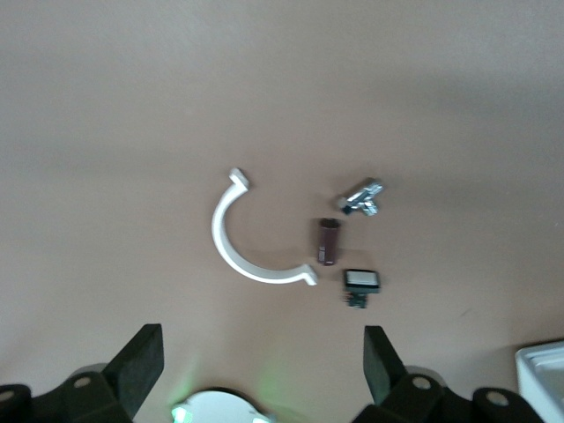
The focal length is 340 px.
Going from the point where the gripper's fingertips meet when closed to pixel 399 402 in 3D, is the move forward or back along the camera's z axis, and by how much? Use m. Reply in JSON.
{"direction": "back", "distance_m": 0.067}

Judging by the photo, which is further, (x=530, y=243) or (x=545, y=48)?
(x=530, y=243)

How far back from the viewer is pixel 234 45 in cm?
39.2

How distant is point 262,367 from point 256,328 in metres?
0.093

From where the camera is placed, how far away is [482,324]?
536 millimetres

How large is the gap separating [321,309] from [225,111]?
335mm

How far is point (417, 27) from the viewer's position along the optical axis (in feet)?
1.211

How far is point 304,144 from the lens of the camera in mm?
435

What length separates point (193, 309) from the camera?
571mm

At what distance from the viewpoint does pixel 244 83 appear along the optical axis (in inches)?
16.08

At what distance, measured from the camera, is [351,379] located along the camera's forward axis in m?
0.613

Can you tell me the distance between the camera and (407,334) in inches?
21.91

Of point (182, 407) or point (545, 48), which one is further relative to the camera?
point (182, 407)

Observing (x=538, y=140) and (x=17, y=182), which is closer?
(x=538, y=140)

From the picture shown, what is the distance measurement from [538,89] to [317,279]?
36.7 cm

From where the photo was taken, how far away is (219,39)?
39.0 cm

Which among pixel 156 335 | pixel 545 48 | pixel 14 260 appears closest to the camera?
pixel 156 335

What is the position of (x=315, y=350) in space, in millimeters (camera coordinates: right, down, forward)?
(52, 233, 589)

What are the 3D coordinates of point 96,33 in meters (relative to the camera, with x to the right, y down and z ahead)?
(-0.221, -0.213, 0.398)

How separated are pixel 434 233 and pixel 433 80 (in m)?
0.203

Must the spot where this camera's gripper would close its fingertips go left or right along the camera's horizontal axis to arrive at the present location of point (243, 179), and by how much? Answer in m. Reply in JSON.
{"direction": "left", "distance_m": 0.044}

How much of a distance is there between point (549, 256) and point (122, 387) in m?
0.559

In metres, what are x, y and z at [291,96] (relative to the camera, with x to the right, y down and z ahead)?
(0.008, -0.143, 0.411)

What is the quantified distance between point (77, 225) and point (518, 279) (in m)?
0.664

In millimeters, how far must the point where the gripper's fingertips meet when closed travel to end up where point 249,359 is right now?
490

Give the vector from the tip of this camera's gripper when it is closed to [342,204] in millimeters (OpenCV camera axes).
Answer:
(86, -76, 288)

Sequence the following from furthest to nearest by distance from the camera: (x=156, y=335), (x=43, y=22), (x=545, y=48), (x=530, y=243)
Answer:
(x=530, y=243), (x=43, y=22), (x=545, y=48), (x=156, y=335)
